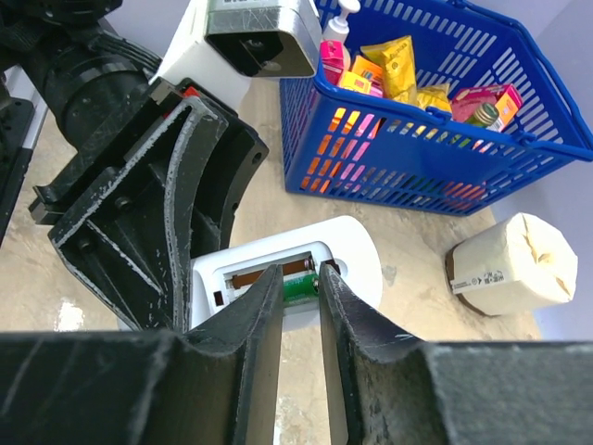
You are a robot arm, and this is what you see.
i need the depth for the surface at (253, 235)
I need it in mm. Number only.

468

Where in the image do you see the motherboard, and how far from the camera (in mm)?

no motherboard in this image

Where along the depth axis is the green battery near (298, 287), counting from the camera (mm)? Number only.

158

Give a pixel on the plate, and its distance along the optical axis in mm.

not in the image

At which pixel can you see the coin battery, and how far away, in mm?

coin battery not visible

I want to know how far the surface at (463, 330) is from the camera. I need it in mm. Number only.

504

